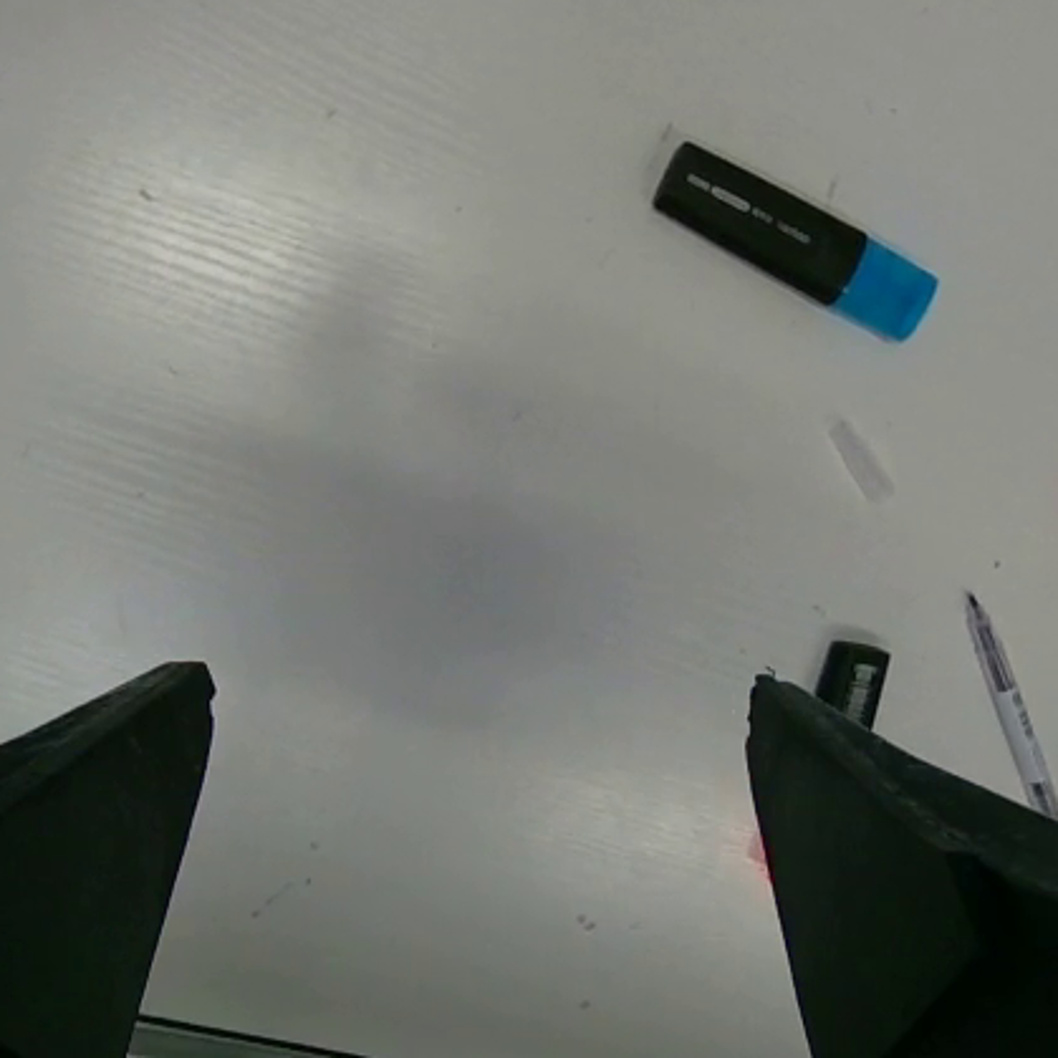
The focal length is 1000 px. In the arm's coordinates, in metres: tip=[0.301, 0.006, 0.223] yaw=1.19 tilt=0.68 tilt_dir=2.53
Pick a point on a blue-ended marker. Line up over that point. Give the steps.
Blue-ended marker: pixel (751, 218)
Going straight down, the gripper lands at: (392, 500)
Gap right in the image ≈ 0.121 m
Gap up in the image ≈ 0.097 m
Image right, in the arm's axes = (cos(yaw), sin(yaw)) = (cos(1.19), sin(1.19)) = (0.372, 0.928)
Image up, in the arm's axes = (-sin(yaw), cos(yaw)) = (-0.928, 0.372)
Move = gap right · image right + gap up · image up = 0.121 · (0.372, 0.928) + 0.097 · (-0.928, 0.372) = (-0.045, 0.148) m
Target = tip + move = (0.301, 0.006) + (-0.045, 0.148) = (0.256, 0.154) m
Length of the move = √((-0.045)² + 0.148²) = 0.155 m
Lined up already (within 0.02 m)? 0.155 ≥ 0.02, so no
